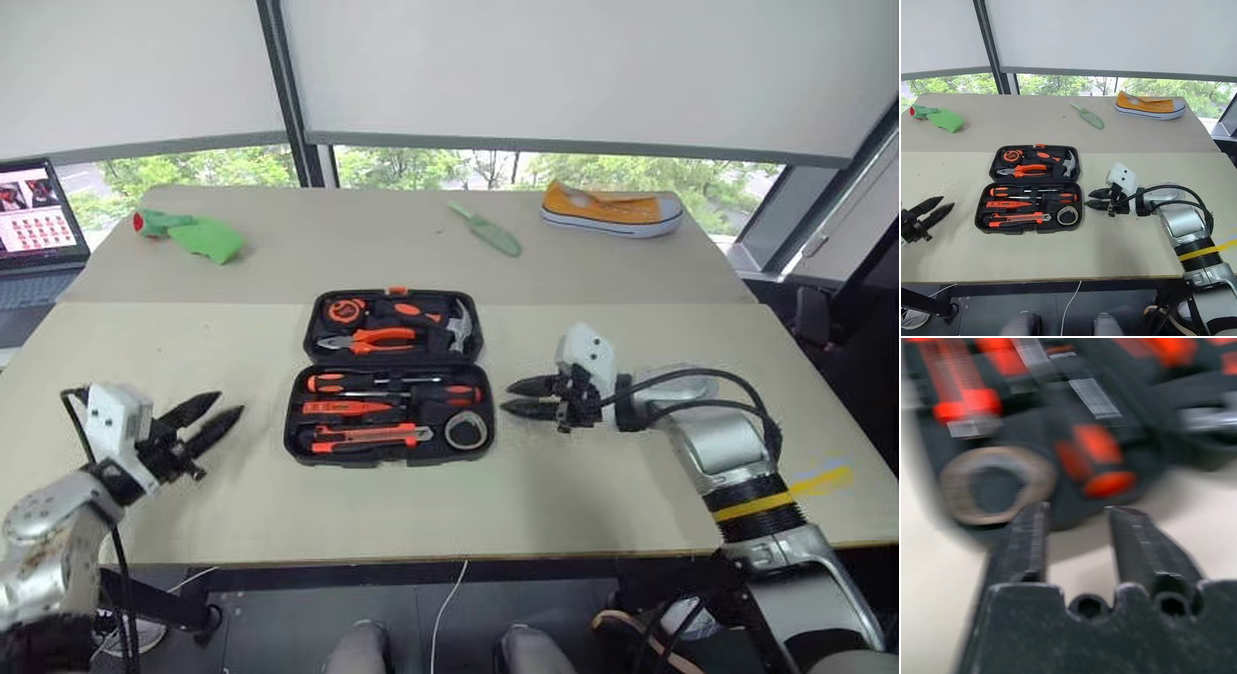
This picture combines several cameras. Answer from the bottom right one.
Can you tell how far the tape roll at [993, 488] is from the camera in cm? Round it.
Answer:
16 centimeters
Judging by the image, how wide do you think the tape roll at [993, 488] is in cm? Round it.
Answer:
6 centimeters
